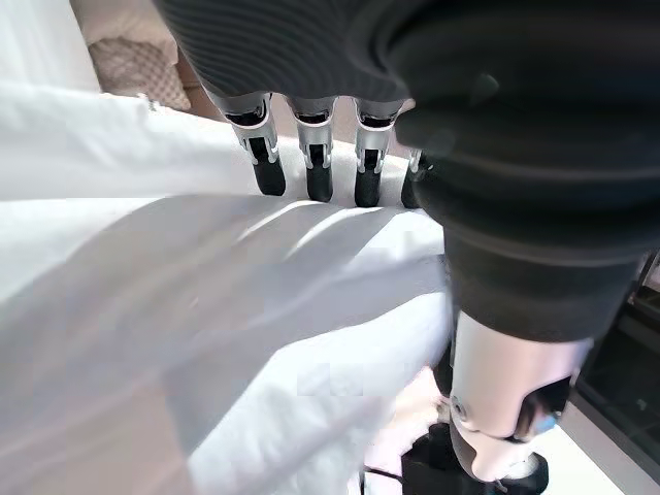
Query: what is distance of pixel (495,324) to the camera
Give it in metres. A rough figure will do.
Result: roughly 0.06 m
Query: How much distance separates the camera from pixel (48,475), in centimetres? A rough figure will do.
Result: roughly 11 cm
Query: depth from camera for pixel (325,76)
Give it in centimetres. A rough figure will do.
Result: roughly 7 cm
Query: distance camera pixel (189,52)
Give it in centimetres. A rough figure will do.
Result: roughly 8 cm
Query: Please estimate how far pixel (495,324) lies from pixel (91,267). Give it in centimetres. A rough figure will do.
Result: roughly 17 cm
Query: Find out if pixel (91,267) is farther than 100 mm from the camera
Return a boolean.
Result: true
